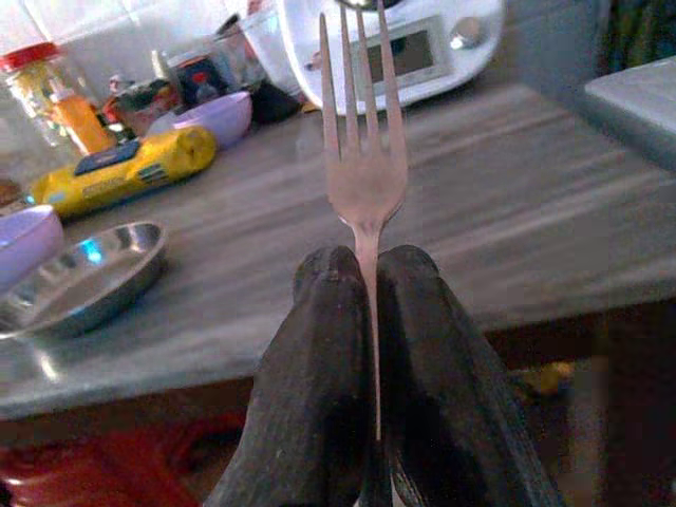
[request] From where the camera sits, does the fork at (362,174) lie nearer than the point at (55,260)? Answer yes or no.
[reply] Yes
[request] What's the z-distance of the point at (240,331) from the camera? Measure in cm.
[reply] Roughly 27.1 cm
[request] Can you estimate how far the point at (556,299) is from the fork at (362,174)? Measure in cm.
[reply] Roughly 14.9 cm
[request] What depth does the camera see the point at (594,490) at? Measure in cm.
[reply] Roughly 37.0 cm
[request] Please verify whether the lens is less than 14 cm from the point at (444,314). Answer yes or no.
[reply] Yes
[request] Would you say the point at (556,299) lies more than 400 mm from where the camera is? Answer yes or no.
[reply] No
